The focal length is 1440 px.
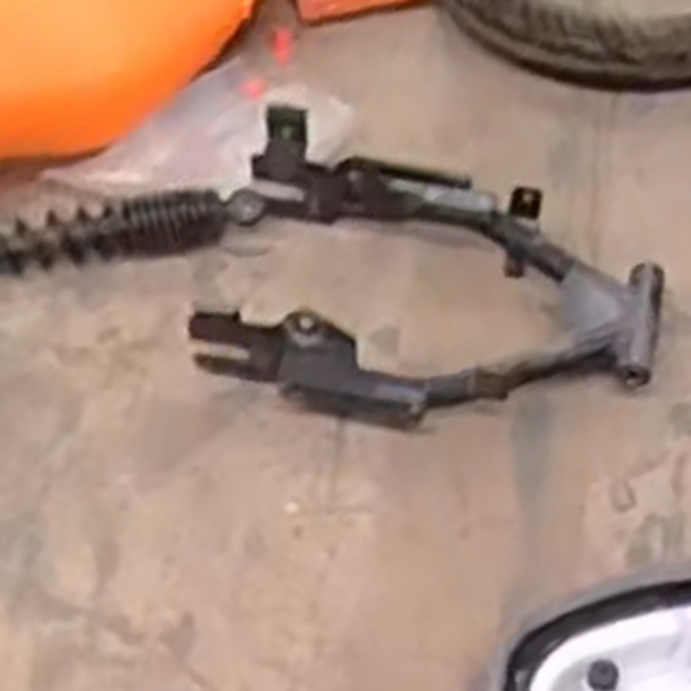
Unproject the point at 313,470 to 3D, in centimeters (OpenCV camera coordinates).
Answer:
(-2.3, 9.2, 104.9)

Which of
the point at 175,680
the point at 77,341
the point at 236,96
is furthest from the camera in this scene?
the point at 236,96

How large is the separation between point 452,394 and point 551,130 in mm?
356

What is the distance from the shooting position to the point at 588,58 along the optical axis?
134.2 centimetres

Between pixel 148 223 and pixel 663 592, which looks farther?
pixel 148 223

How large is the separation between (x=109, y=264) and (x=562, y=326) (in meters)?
0.367

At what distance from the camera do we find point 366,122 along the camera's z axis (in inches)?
50.88

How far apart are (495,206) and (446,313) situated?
93 mm

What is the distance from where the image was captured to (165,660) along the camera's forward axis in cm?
93.0

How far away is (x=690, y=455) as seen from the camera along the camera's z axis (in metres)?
1.058

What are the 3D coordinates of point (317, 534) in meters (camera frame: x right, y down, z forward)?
(-0.020, 0.133, 1.008)

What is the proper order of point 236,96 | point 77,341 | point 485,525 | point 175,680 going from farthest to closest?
1. point 236,96
2. point 77,341
3. point 485,525
4. point 175,680

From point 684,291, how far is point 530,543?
12.01 inches

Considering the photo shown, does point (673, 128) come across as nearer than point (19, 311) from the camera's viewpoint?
No

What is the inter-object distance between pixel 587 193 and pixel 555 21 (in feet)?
0.584

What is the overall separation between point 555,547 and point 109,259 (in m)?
0.437

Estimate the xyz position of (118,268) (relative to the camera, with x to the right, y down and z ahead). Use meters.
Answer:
(-0.183, -0.061, 1.180)

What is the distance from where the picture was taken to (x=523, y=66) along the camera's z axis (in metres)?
1.369

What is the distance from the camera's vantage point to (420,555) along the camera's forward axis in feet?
3.256

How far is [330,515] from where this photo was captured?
1020 millimetres

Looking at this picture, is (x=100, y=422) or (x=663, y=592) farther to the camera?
(x=100, y=422)

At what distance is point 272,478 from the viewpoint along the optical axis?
1041 mm

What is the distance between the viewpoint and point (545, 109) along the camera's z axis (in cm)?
133.0
